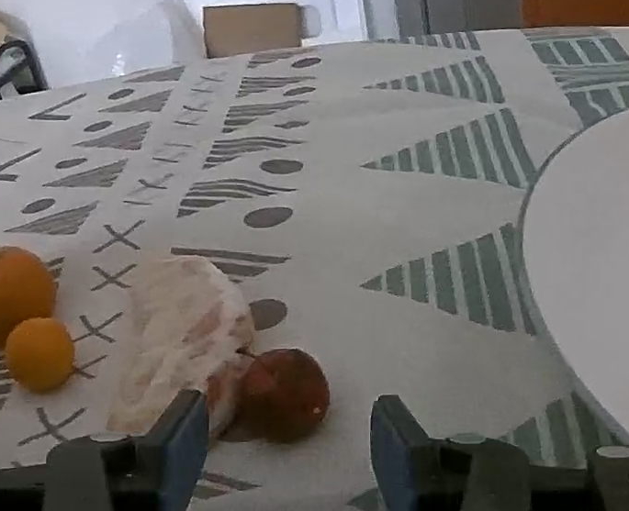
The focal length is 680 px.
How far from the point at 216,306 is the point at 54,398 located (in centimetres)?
6.6

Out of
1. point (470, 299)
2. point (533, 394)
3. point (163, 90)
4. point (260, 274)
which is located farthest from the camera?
point (163, 90)

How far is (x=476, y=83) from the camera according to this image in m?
0.35

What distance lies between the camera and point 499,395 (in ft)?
0.61

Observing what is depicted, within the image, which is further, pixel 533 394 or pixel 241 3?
pixel 241 3

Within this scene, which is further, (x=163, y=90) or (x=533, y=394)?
(x=163, y=90)

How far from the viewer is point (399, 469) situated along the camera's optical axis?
9.9 centimetres

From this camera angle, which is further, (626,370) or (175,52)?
(175,52)

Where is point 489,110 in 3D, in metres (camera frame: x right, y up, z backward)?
(0.086, 0.071, -0.323)

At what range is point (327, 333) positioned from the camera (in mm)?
219

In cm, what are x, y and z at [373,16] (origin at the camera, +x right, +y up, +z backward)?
(14.9, 58.9, -162.4)

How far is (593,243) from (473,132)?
0.13m

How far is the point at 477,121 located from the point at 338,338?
152 mm

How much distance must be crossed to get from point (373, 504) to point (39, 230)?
210 mm

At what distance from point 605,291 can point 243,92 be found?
27.8 centimetres

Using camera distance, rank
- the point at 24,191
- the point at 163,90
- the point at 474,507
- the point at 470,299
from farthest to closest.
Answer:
the point at 163,90, the point at 24,191, the point at 470,299, the point at 474,507

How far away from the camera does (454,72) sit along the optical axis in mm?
370

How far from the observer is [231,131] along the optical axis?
0.36 meters

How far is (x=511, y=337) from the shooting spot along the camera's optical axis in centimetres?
20.4

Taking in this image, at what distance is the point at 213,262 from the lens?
24.0 centimetres

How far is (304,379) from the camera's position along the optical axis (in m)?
0.19

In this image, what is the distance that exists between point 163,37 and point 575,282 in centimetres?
152.7

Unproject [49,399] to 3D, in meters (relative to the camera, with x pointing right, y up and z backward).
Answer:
(-0.090, -0.049, -0.218)
